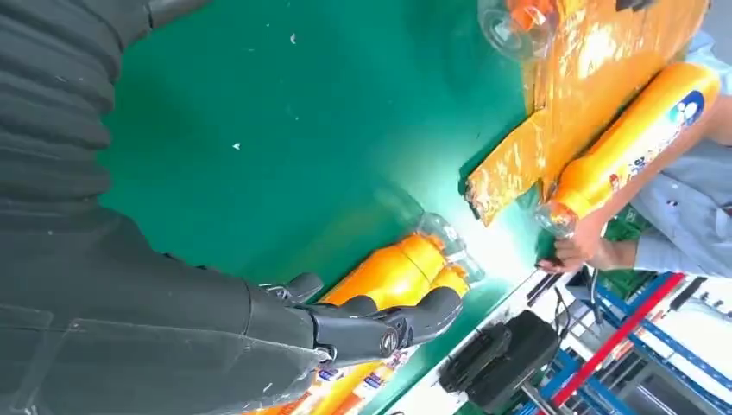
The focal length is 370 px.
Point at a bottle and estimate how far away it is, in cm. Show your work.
Pixel: (679, 94)
Edges: (541, 224), (707, 69)
Apparent size = √((707 − 541)² + (224 − 69)²) = 227 px
True size ≈ 32.7 cm
Distance = focal length × true size ÷ apparent size = 370 × 32.7 ÷ 227 = 53.3 cm
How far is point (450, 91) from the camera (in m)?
0.34
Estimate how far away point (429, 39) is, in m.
0.30
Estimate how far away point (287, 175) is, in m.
0.29
